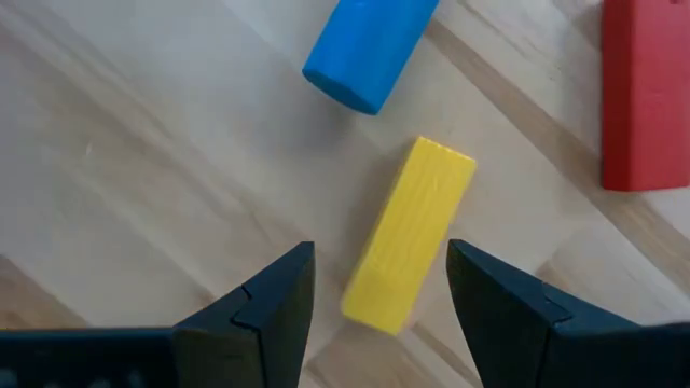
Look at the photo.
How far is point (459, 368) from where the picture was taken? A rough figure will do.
Roughly 15 centimeters.
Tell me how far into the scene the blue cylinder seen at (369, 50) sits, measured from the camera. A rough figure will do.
Roughly 11 centimeters.
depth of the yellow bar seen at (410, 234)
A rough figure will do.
Roughly 13 centimeters.
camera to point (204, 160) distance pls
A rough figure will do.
Roughly 14 centimeters.
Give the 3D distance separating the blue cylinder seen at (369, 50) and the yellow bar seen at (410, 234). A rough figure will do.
Roughly 6 centimeters.
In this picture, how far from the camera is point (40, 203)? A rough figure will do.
Roughly 14 centimeters.
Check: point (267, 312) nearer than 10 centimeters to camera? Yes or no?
Yes.
